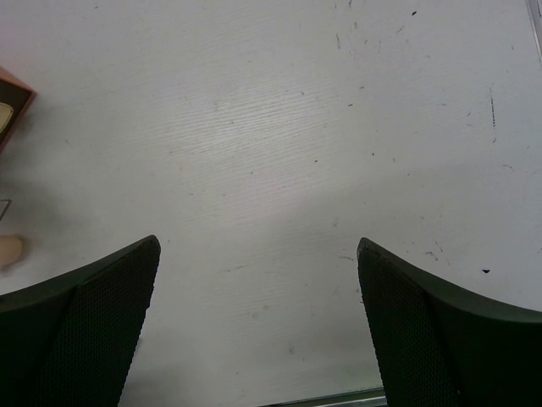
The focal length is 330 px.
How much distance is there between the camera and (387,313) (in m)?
0.110

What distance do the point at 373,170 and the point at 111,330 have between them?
0.989 ft

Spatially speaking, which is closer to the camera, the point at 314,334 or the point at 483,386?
the point at 483,386

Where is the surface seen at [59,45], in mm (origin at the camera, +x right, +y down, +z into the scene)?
(-250, -192, 387)

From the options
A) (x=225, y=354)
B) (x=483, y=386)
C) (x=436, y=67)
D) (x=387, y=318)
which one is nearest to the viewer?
(x=483, y=386)

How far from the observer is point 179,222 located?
37.4 centimetres

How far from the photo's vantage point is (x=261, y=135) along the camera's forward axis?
36.2 cm

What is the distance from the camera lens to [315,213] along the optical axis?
1.169 feet

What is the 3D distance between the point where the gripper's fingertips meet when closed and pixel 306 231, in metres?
0.213

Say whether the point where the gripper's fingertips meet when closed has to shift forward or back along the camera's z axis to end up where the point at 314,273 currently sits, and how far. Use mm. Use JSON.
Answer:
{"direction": "forward", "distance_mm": 208}

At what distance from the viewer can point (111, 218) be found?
38.3 cm

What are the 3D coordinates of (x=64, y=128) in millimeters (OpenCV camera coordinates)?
(-244, -95, 388)

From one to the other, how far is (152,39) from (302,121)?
0.644ft

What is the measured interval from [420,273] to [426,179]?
27.1 cm

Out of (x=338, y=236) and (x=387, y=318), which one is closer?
(x=387, y=318)

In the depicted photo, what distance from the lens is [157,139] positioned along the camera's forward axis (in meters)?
0.375

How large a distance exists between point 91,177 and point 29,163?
8.4cm

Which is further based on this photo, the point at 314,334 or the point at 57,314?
the point at 314,334

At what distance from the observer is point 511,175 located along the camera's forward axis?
33.3 cm

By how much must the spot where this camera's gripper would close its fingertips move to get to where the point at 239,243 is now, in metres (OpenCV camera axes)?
(-0.029, 0.022, 0.217)

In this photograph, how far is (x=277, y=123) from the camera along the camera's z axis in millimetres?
359

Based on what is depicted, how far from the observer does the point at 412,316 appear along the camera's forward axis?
0.301 feet

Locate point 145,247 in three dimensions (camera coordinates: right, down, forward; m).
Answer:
(-0.051, 0.015, 0.133)

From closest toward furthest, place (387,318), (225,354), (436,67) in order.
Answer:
1. (387,318)
2. (436,67)
3. (225,354)

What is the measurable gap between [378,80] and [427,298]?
31.5 centimetres

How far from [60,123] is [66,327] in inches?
15.24

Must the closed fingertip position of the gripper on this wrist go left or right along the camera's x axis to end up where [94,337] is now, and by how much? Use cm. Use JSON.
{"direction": "left", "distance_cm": 4.5}
